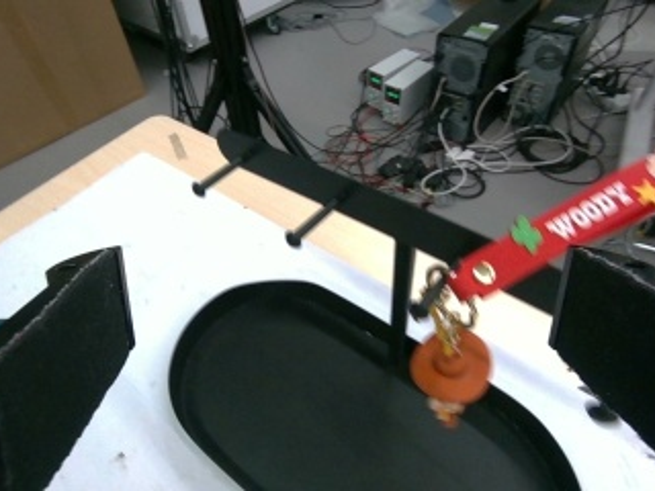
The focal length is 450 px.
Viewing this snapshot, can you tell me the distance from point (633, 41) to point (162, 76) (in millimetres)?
2028

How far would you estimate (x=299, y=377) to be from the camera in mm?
354

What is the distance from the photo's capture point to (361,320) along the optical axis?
0.37 m

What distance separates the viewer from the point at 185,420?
0.33 metres

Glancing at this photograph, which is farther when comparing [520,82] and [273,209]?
[520,82]

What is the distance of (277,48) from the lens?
2.13m

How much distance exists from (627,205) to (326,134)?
1544mm

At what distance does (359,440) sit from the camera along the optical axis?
32.1 cm

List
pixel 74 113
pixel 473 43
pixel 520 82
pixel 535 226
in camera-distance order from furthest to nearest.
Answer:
pixel 74 113, pixel 520 82, pixel 473 43, pixel 535 226

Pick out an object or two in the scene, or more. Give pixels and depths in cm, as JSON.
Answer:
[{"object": "black stand", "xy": [330, 189], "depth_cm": 22.6}]

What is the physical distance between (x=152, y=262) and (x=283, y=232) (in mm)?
137

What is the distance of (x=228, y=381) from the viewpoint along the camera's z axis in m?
0.35

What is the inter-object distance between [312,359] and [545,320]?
20.6 centimetres

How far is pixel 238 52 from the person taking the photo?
1.28 meters

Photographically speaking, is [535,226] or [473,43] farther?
[473,43]

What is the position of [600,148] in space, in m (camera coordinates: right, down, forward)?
(0.870, -0.312, 1.489)

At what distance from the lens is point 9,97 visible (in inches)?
60.66

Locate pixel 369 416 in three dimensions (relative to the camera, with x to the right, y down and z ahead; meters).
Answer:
(0.030, 0.127, 0.333)
